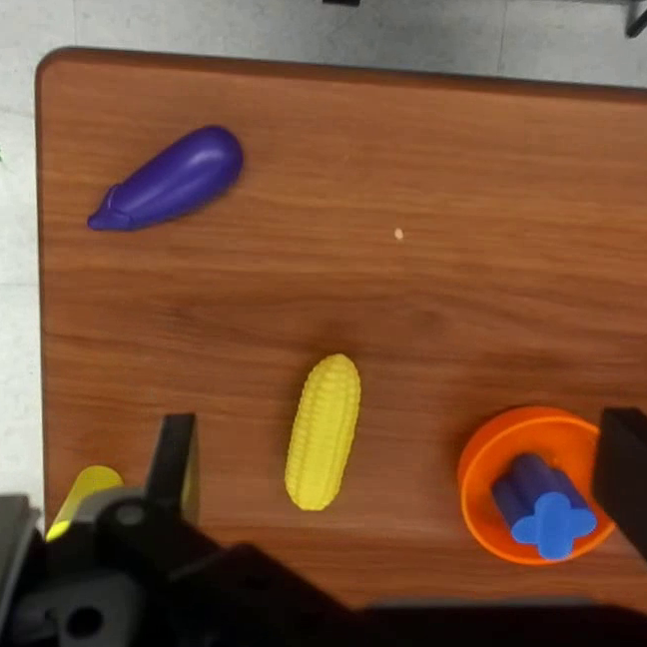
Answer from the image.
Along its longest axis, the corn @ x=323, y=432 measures 3.5 inches.
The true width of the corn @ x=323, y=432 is 1.3 inches.
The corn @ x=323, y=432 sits 15.4 inches from the camera.
